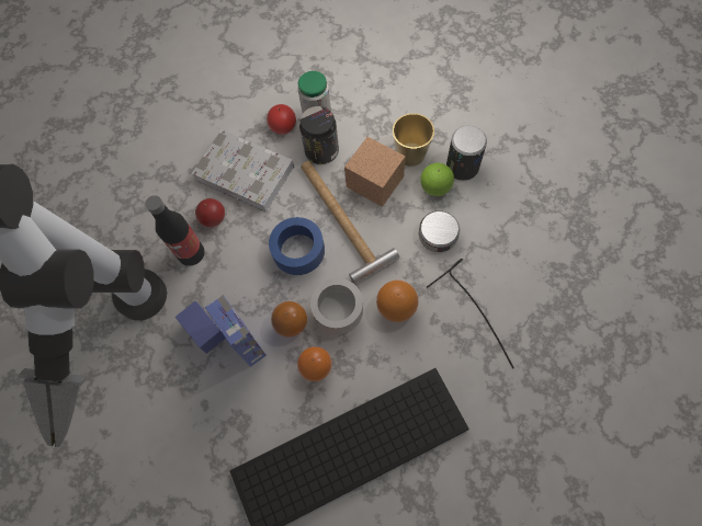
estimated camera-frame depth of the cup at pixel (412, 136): 1.33 metres
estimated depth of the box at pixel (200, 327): 1.16 metres
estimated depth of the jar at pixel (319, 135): 1.24 metres
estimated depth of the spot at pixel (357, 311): 1.16 metres
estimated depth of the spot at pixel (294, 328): 1.14 metres
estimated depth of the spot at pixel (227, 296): 1.23 metres
